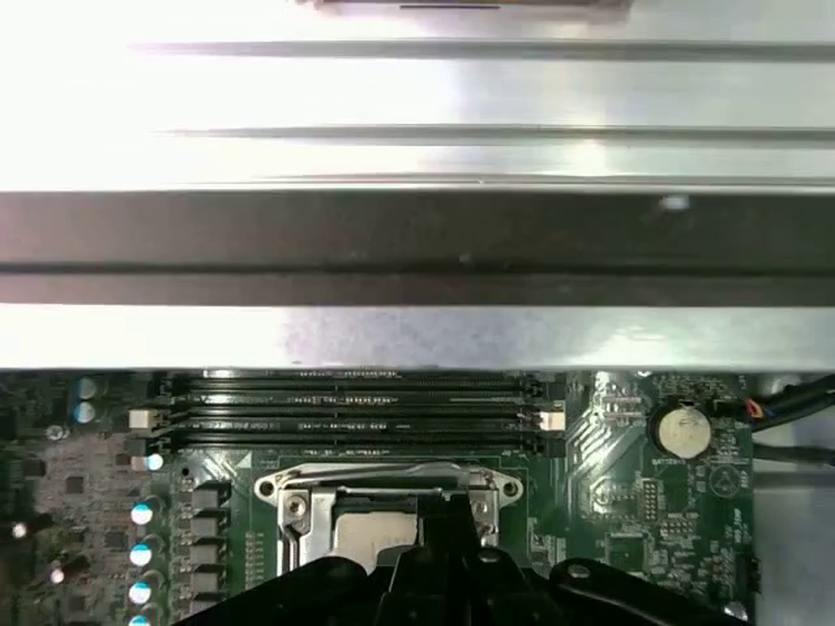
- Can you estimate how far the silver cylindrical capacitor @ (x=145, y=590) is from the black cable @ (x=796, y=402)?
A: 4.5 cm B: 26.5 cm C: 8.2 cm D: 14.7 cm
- B
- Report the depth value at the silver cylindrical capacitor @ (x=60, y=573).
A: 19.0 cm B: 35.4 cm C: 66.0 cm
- A
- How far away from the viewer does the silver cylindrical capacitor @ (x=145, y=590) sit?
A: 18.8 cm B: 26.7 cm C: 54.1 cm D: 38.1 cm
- A
